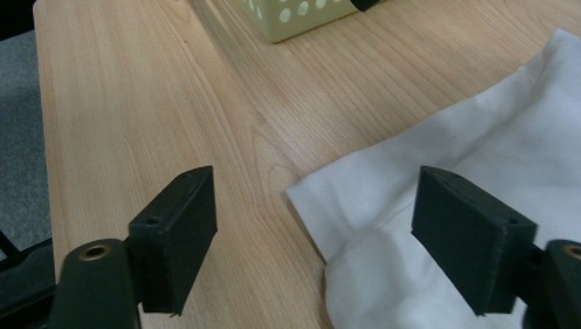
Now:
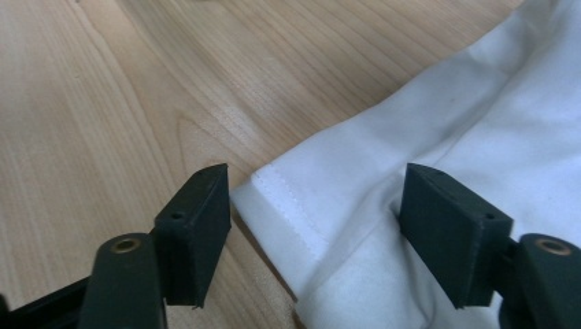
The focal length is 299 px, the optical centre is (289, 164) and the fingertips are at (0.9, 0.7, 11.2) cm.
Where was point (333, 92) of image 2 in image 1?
[366, 123]
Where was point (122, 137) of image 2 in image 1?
[215, 143]
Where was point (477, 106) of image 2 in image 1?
[474, 142]
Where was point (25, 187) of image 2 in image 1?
[155, 171]
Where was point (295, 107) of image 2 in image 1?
[337, 132]
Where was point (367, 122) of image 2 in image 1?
[390, 147]
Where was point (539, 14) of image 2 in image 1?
[538, 70]
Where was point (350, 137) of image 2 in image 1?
[376, 157]
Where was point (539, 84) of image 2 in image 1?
[519, 131]
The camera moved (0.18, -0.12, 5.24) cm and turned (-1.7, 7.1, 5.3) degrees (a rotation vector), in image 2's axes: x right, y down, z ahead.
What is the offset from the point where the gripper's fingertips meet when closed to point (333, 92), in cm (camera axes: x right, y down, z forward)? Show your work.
Match in image 1: (366, 123)
Lens distortion: small
With the camera's turn undone = (366, 123) rotated by (1.7, -7.1, -5.3) degrees = (323, 110)
Parallax in y = 110 - 92 = 18 px
Pixels from centre = 110 - 164 = -54 px
Depth = (focal length * move down - pixels from centre * move ahead) / parallax = (299 * (-0.12) - (-54) * 5.24) / 18 = (-35.88 - (-282.96)) / 18 = 247.08 / 18 = 13.7 cm
Right of the camera = (x - centre x) * depth / focal length = (333 - 289) * 13.7 / 299 = 2.0 cm
Down from the camera = (y - centre y) * depth / focal length = (92 - 164) * 13.7 / 299 = -3.3 cm
From the fingertips = (right, down, depth) - fingertips = (2.0, -3.3, 13.7) - (0.9, 0.7, 11.2) = (1.1, -4.0, 2.5) cm
Would the fingertips close on that exact spot? no
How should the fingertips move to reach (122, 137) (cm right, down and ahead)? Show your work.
Match in image 1: (215, 143)
Lens distortion: small
With the camera's turn undone = (215, 143) rotated by (1.7, -7.1, -5.3) degrees = (172, 142)
Parallax in x = 172 - 122 = 50 px
Pixels from centre = 172 - 289 = -117 px
Depth = (focal length * move right - pixels from centre * move ahead) / parallax = (299 * 0.18 - (-117) * 5.24) / 50 = (53.82 - (-613.08)) / 50 = 666.9 / 50 = 13.3 cm
Right of the camera = (x - centre x) * depth / focal length = (122 - 289) * 13.3 / 299 = -7.4 cm
Down from the camera = (y - centre y) * depth / focal length = (137 - 164) * 13.3 / 299 = -1.2 cm
From the fingertips = (right, down, depth) - fingertips = (-7.4, -1.2, 13.3) - (0.9, 0.7, 11.2) = (-8.3, -1.9, 2.1) cm
Would the fingertips close on that exact spot? no
